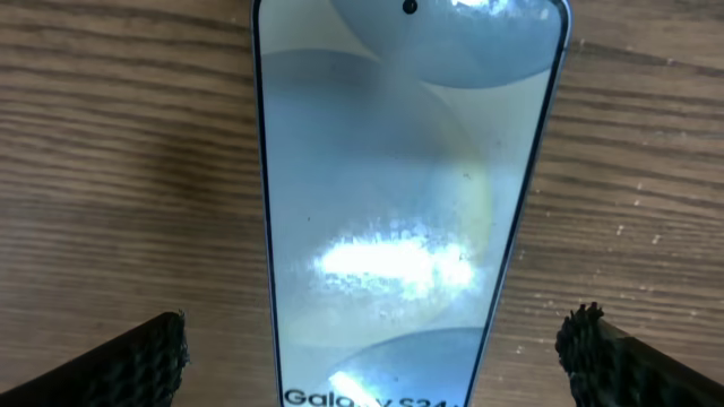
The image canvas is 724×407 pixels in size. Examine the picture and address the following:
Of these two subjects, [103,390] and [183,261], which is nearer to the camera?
[103,390]

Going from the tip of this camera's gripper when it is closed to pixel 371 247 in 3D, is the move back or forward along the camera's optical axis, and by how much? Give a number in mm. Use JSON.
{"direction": "forward", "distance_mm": 21}

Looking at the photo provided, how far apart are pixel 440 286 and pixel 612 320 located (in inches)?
2.70

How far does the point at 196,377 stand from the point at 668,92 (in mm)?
195

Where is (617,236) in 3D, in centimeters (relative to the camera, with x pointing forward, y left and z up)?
(11.8, -8.3, -1.1)

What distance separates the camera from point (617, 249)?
120 millimetres

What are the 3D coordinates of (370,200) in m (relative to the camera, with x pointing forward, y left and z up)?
(0.109, -0.002, 0.001)

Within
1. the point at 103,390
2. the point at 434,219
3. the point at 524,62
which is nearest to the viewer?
the point at 103,390

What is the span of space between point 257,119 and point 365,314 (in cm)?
7.4

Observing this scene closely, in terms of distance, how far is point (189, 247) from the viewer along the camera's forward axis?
0.127 metres

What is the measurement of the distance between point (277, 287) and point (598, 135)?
11.1cm

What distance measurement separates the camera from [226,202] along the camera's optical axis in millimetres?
119

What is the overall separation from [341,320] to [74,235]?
9.8 cm

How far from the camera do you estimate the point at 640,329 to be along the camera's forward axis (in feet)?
0.442

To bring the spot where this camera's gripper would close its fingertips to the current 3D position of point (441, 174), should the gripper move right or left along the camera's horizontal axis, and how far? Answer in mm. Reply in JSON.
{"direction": "right", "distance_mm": 23}

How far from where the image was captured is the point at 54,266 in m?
0.134

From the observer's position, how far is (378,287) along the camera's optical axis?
0.402 feet

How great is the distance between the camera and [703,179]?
4.29 inches

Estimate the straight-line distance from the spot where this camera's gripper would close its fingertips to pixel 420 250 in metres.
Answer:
0.034

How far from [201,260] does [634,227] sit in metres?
0.145

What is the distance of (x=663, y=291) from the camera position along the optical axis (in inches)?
4.99

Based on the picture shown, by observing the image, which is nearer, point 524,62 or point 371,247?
point 524,62

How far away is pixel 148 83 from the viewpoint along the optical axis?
104mm

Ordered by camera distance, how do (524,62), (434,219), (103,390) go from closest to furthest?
(103,390)
(524,62)
(434,219)

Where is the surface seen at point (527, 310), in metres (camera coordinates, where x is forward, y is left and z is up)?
(0.133, -0.060, -0.039)

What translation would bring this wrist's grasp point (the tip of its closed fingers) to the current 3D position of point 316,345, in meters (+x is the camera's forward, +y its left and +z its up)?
(0.040, 0.016, -0.018)

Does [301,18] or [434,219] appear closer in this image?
[301,18]
